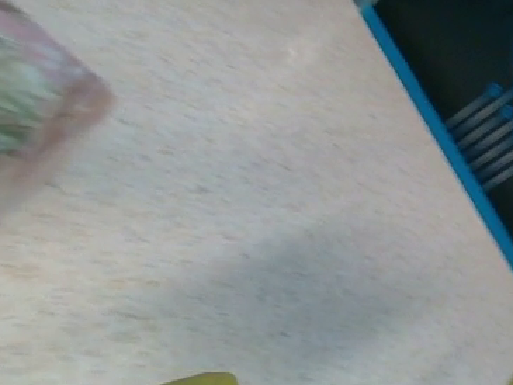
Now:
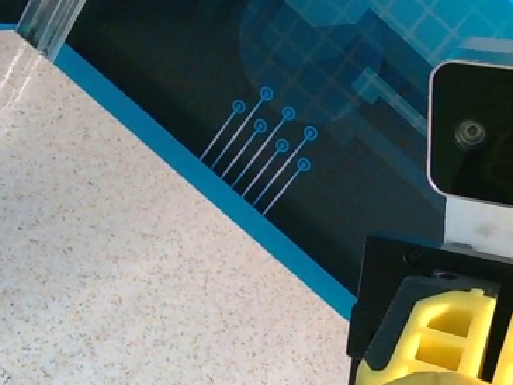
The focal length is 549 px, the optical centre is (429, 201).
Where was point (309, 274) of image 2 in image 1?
[508, 253]
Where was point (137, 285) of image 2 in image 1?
[391, 206]
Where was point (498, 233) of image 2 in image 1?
moved
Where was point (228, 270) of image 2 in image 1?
[452, 222]
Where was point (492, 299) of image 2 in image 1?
moved
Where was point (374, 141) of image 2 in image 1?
out of view
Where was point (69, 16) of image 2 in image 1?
out of view
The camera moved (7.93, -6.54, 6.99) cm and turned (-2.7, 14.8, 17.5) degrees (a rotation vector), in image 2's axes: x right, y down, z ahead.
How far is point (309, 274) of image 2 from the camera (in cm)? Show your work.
Match in image 1: (508, 253)
Lens distortion: small
Corrected for the turn = (508, 253) rotated by (2.7, -14.8, -17.5) degrees = (375, 223)
Disparity in x = 375 - 309 = 66 px
Pixels from centre = 375 - 429 = -54 px
Depth = (focal length * move right - pixels from centre * move ahead) / disparity = (549 * 7.93 - (-54) * 6.99) / 66 = (4353.57 - (-377.46)) / 66 = 4731.03 / 66 = 71.7 cm
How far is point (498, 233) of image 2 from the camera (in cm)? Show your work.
Match in image 1: it moved, so can't triangulate
Depth: about 17.8 cm
